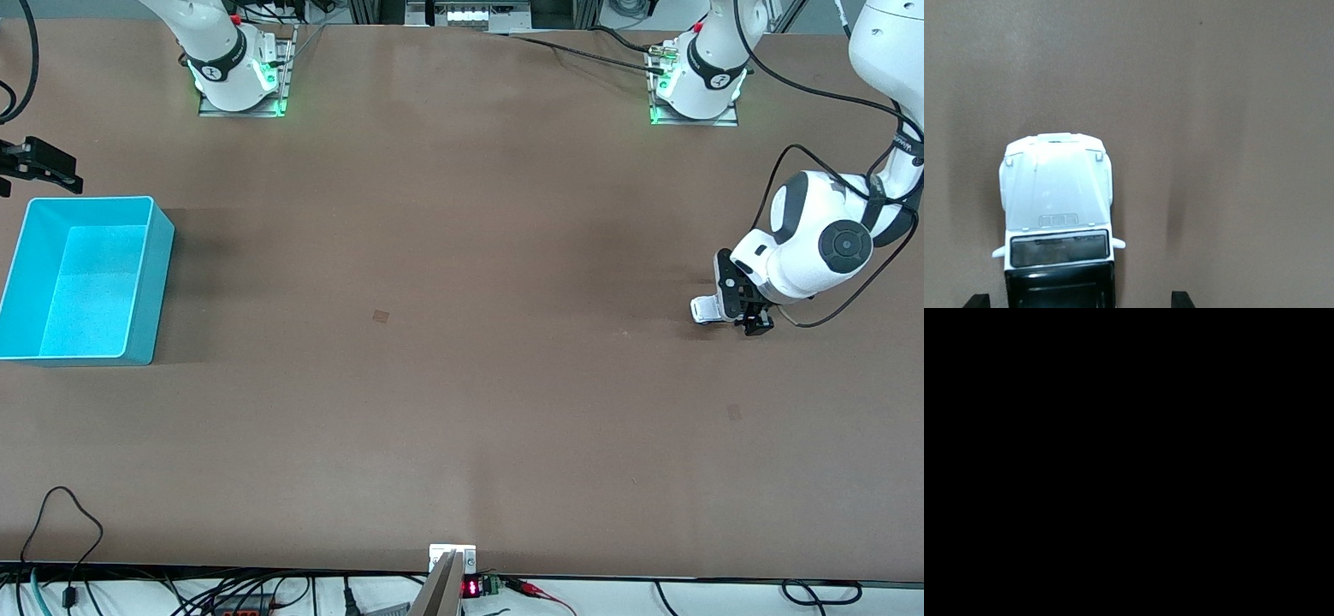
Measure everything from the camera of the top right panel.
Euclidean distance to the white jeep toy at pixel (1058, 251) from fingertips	5.1 centimeters
